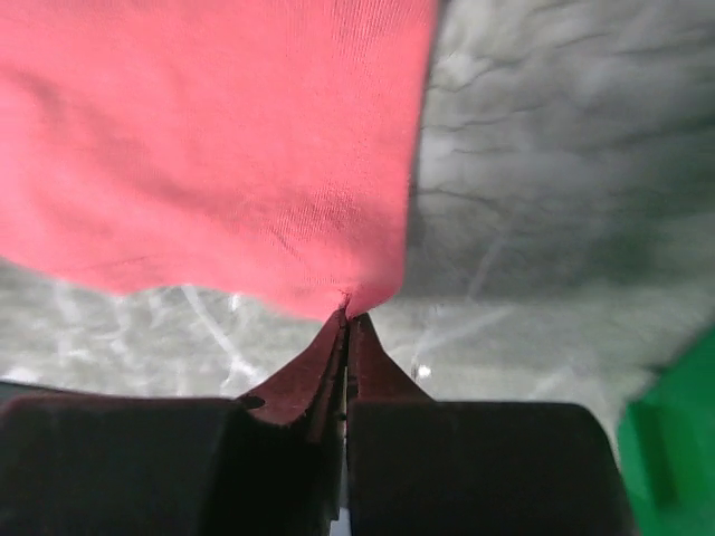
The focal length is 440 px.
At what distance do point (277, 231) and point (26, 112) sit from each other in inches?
2.99

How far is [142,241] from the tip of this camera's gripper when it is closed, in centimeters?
7.6

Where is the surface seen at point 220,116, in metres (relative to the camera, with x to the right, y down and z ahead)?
(-0.038, -0.038, 0.113)

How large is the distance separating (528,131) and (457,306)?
0.067 metres

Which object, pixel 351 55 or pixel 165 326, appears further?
pixel 165 326

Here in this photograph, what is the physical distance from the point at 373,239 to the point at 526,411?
0.102 metres

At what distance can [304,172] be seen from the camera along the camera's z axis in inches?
4.76

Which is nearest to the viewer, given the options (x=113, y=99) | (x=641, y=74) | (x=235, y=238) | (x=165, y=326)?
(x=641, y=74)

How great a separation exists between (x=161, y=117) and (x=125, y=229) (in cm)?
4.9

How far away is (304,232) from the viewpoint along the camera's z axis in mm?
134

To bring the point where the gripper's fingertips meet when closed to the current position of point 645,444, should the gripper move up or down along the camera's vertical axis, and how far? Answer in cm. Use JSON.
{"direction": "down", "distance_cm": 3.8}

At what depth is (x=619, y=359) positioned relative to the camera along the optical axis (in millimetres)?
154

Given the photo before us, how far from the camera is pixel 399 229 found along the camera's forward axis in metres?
0.130

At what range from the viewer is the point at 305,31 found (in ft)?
0.309

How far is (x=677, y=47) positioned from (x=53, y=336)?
0.284 m

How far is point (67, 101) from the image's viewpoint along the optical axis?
4.59 inches

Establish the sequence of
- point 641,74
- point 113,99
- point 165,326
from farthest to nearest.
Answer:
1. point 165,326
2. point 113,99
3. point 641,74

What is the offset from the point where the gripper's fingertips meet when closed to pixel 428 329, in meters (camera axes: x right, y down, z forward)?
(0.028, 0.005, 0.014)

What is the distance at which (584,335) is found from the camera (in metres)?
0.148

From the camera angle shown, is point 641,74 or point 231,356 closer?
point 641,74

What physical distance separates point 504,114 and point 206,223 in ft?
0.302

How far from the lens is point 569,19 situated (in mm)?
86

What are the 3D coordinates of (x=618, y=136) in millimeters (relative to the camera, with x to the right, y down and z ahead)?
(58, -30, 100)

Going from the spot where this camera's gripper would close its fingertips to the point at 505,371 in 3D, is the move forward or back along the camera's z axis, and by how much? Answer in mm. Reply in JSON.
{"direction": "forward", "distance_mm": 22}

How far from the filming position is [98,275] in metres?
0.169

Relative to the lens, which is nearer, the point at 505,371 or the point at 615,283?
the point at 615,283

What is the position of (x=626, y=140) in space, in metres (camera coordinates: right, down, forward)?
(0.060, -0.029, 0.100)
